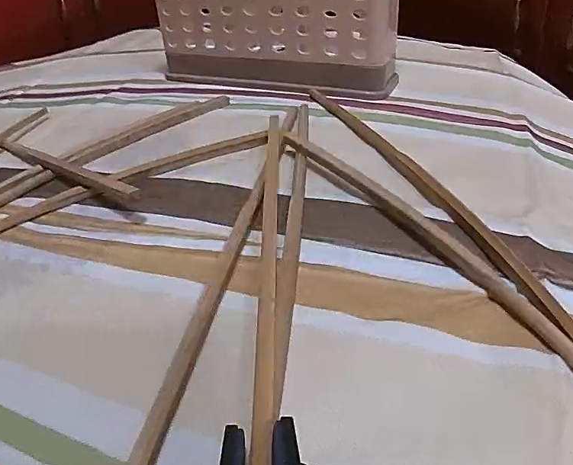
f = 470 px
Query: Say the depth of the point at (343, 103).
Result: It's about 30.7 centimeters away.
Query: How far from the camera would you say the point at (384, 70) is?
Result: Depth: 30.9 centimeters.
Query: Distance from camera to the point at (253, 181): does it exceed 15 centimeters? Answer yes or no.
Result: yes
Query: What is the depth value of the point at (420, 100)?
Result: Around 31.4 centimeters.
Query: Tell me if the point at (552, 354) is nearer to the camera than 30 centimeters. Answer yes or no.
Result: yes
